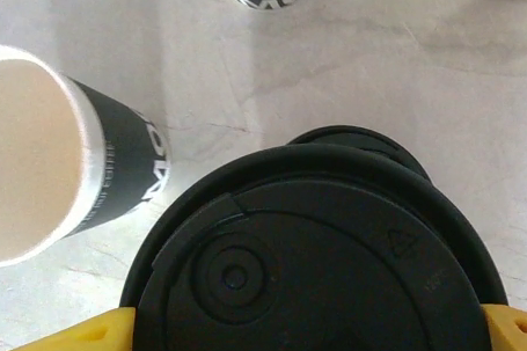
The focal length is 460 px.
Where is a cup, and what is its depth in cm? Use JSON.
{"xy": [45, 159], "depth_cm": 18.0}
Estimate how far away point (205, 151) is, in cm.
28.1
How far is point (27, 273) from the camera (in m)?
0.293
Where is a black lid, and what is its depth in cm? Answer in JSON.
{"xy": [310, 312], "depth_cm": 8.8}
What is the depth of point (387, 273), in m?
0.087
